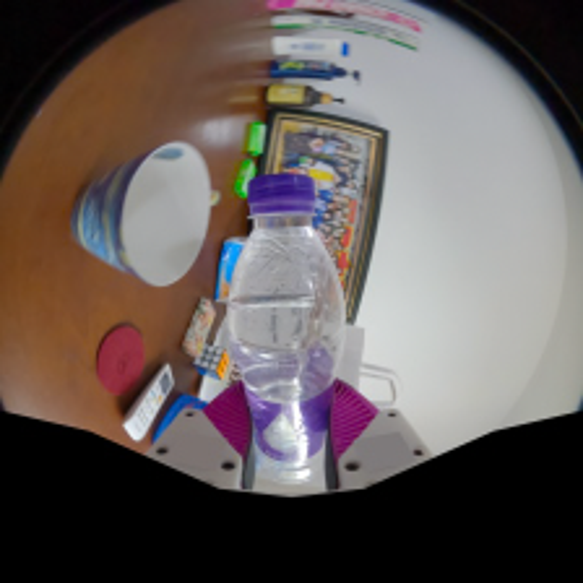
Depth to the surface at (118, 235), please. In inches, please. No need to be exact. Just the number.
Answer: 3
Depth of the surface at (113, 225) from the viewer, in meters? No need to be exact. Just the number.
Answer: 0.08
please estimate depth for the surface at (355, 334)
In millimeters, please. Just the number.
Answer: 544
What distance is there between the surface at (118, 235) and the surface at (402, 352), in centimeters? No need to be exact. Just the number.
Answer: 86
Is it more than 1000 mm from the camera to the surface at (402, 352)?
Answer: No.
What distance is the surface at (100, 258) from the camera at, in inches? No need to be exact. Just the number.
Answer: 6
